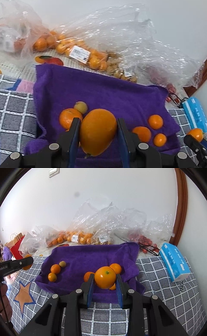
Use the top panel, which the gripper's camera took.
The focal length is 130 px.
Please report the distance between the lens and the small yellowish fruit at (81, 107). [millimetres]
about 249 millimetres
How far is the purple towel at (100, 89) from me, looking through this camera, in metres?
about 0.335 metres
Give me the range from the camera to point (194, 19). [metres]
about 0.407 metres
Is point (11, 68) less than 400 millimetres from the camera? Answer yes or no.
yes
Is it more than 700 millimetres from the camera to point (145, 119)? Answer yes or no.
no
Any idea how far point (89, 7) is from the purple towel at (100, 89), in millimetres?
about 264 millimetres
